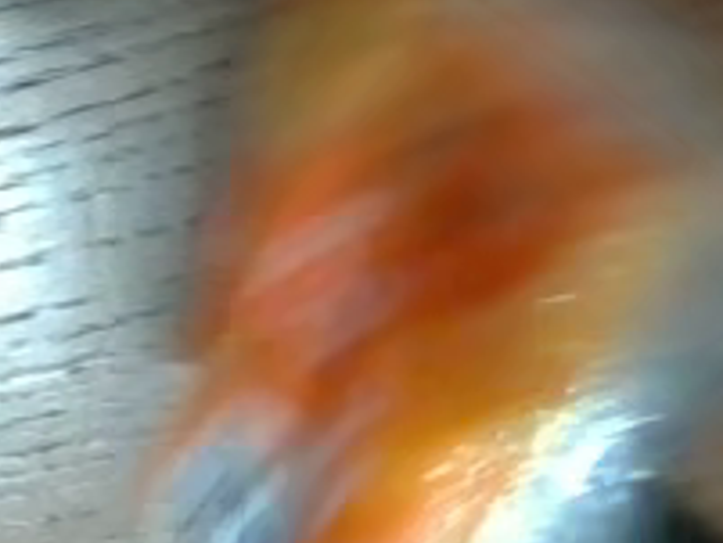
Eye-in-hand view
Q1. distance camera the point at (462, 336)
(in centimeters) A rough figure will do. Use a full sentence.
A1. In camera coordinates, the point at (462, 336) has a depth of 10 centimeters.

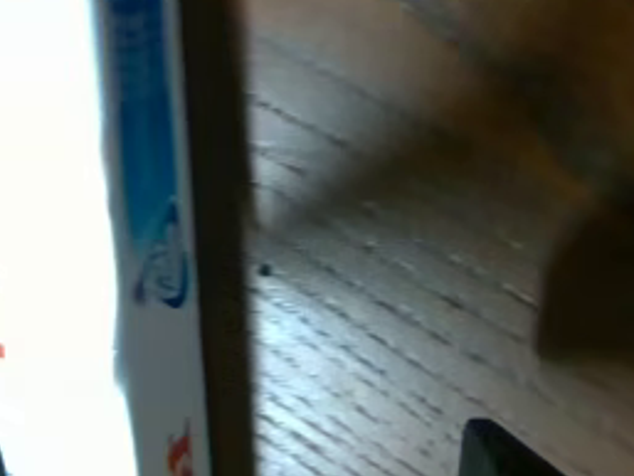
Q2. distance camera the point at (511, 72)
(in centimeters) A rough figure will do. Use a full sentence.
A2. In camera coordinates, the point at (511, 72) has a depth of 10 centimeters.

